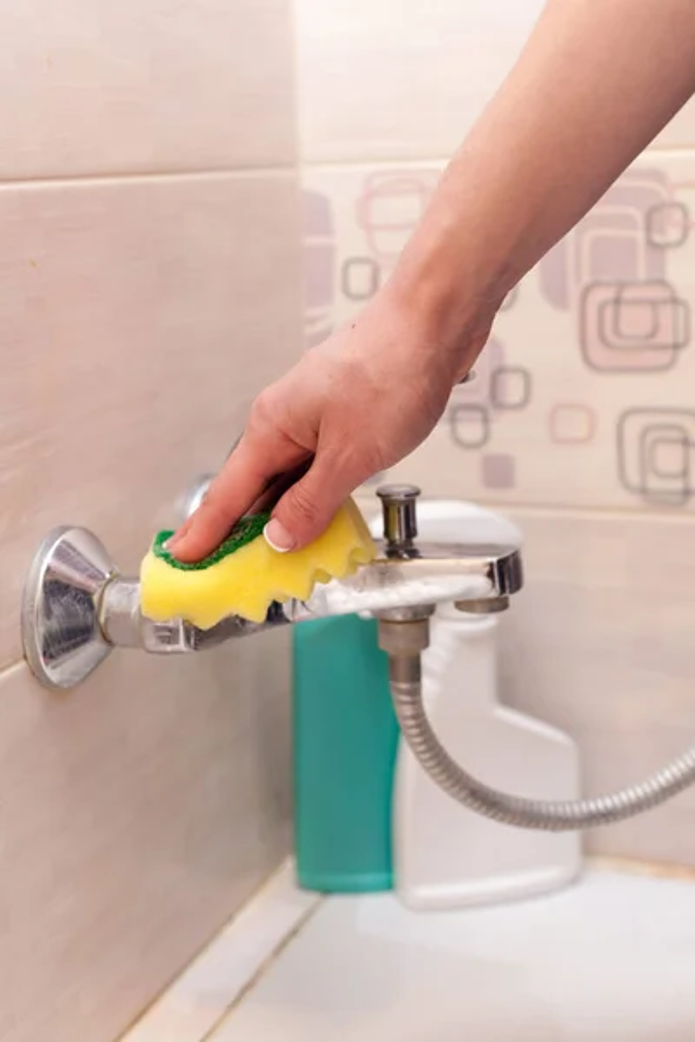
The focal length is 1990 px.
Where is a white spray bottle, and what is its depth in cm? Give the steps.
Pixel: (485, 751)
Endpoints: (457, 501), (482, 903)
Size in the image = √((482 - 457)² + (903 - 501)²) = 403 px
True size ≈ 21.4 cm
Depth = focal length · true size / size in the image = 1990 · 21.4 / 403 = 105.7 cm
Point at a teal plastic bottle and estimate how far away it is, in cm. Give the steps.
Pixel: (343, 758)
Endpoints: (339, 619), (346, 890)
Size in the image = √((346 - 339)² + (890 - 619)²) = 271 px
True size ≈ 14.4 cm
Depth = focal length · true size / size in the image = 1990 · 14.4 / 271 = 105.7 cm
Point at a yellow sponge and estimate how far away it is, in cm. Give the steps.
Pixel: (249, 572)
Endpoints: (141, 598), (372, 542)
Size in the image = √((372 - 141)² + (598 - 542)²) = 238 px
True size ≈ 10.0 cm
Depth = focal length · true size / size in the image = 1990 · 10.0 / 238 = 83.6 cm
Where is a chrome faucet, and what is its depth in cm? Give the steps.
Pixel: (117, 620)
Endpoints: (23, 620), (520, 561)
Size in the image = √((520 - 23)² + (620 - 561)²) = 500 px
True size ≈ 22.0 cm
Depth = focal length · true size / size in the image = 1990 · 22.0 / 500 = 87.6 cm
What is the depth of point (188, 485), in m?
0.97
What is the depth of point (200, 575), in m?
0.84
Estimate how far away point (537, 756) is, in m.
1.06
